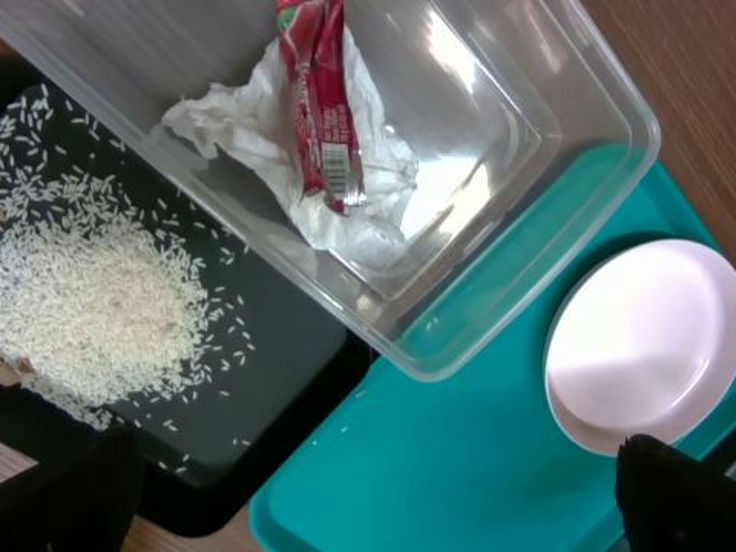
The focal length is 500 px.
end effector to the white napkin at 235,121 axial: 8 inches
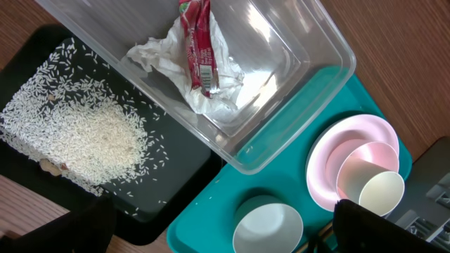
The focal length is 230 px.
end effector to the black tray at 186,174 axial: 9 inches
